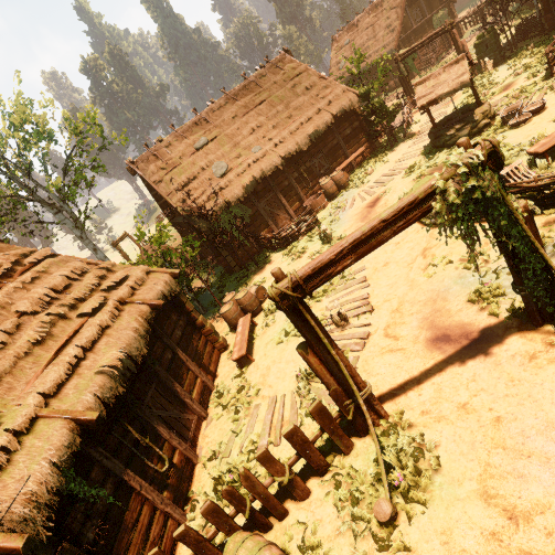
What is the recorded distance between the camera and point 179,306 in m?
12.1

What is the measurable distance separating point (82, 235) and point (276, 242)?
51.7ft

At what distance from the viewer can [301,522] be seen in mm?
6149

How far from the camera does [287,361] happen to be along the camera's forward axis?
10198mm

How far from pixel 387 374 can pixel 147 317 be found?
645cm

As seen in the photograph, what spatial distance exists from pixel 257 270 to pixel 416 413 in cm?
1199

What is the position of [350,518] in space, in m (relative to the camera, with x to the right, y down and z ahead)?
(1.19, 3.94, 5.76)

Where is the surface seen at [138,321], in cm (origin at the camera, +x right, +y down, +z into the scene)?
(-372, 118, 938)

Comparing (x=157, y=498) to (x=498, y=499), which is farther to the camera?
(x=157, y=498)

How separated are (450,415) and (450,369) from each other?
1025 millimetres

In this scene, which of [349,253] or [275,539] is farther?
[275,539]

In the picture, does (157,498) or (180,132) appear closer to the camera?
(157,498)

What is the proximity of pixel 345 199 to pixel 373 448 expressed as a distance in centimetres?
1409

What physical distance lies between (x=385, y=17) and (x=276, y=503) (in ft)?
140

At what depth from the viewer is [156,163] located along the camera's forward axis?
65.7 feet

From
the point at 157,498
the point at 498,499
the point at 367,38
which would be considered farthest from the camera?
the point at 367,38

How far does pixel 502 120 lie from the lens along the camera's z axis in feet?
45.6

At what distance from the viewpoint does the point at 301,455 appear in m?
6.32

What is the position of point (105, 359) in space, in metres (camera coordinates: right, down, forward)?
(-3.87, 1.83, 7.86)

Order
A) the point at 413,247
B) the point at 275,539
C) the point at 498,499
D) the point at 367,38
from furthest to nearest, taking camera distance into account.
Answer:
1. the point at 367,38
2. the point at 413,247
3. the point at 275,539
4. the point at 498,499

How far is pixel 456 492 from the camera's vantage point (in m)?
5.24

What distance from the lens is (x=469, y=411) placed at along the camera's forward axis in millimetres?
6121

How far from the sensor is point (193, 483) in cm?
861
